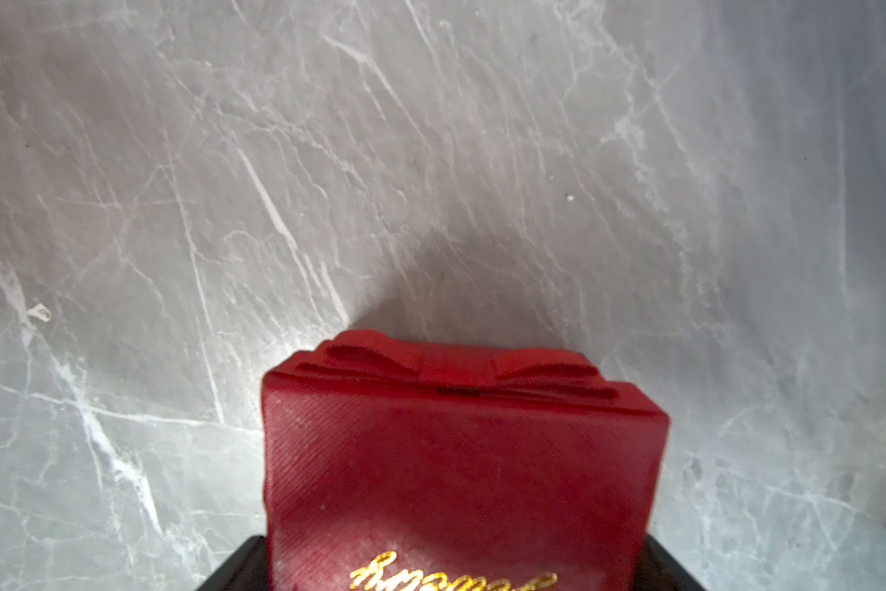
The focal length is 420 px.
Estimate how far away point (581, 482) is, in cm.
8.4
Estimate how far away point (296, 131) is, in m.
0.128
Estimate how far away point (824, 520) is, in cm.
14.5
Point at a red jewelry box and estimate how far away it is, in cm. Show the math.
Position in the image: (463, 469)
Edges: (268, 515), (647, 515)
Size in pixels = 647 − 268 = 379 px
Real size ≈ 7.8 cm
Distance from the camera = focal length × real size ÷ size in pixels = 420 × 7.8 ÷ 379 = 8.6 cm
